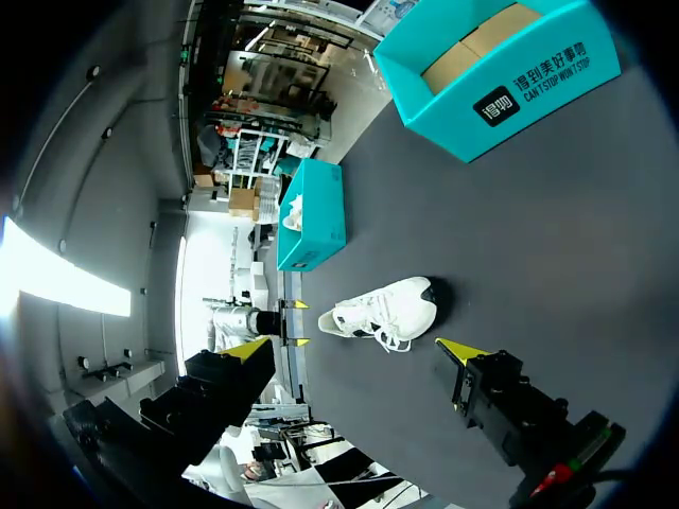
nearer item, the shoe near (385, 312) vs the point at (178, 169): the shoe near (385, 312)
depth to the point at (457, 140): 259mm
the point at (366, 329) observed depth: 401mm
